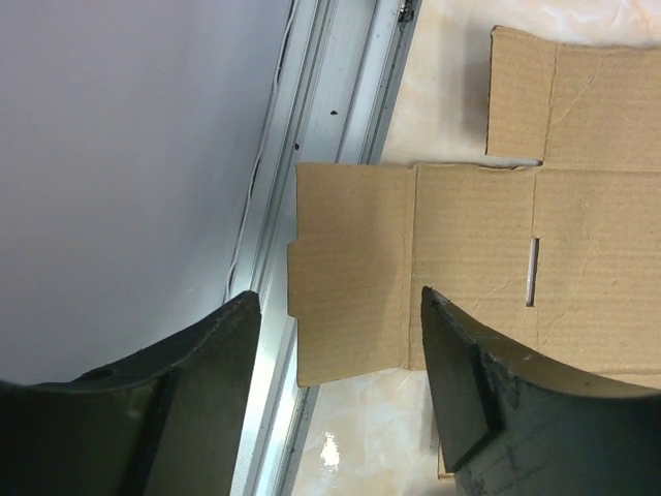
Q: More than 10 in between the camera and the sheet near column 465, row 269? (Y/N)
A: N
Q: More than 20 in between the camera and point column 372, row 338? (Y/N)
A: N
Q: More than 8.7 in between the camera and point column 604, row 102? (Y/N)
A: N
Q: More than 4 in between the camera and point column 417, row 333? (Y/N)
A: Y
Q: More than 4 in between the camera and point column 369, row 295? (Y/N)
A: Y
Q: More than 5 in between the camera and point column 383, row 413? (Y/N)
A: Y
